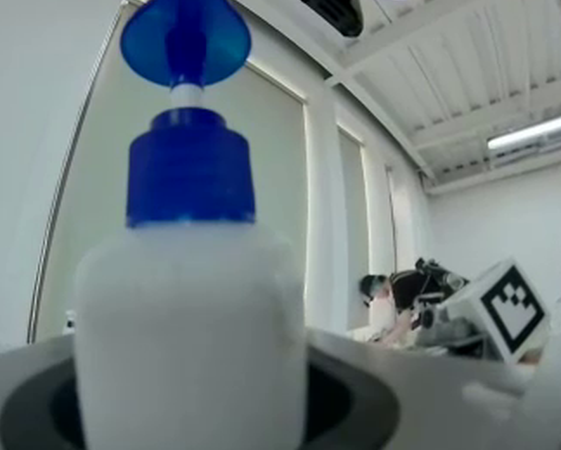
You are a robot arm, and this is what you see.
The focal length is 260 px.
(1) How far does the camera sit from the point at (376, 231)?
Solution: 2758 mm or so.
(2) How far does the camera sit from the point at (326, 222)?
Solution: 1829 mm or so.
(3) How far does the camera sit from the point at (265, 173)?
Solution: 1589 mm or so.
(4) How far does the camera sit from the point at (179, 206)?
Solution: 65 mm or so.
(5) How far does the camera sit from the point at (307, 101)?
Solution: 2085 mm or so.
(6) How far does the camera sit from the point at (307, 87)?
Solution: 1970 mm or so.
